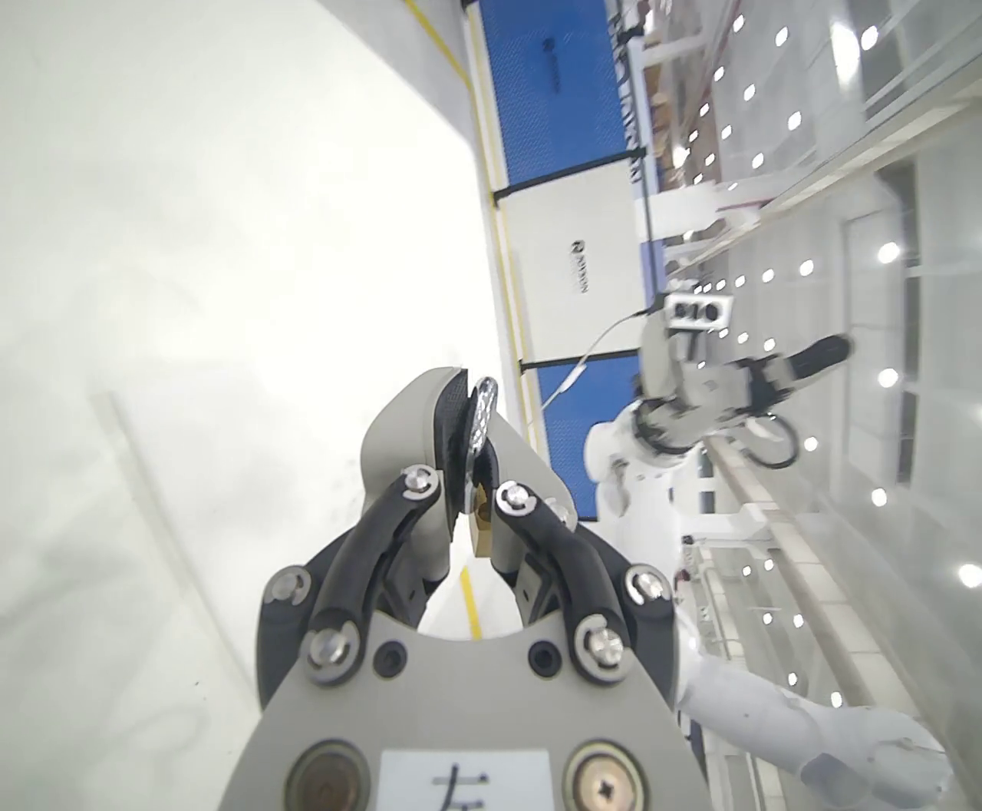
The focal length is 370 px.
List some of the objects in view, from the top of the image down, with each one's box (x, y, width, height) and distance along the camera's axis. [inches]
1. blue barrier panel: [479, 0, 147, 185]; 100.4 in
2. white barrier panel: [499, 161, 148, 201]; 112.9 in
3. blue barrier panel: [536, 353, 103, 167]; 123.5 in

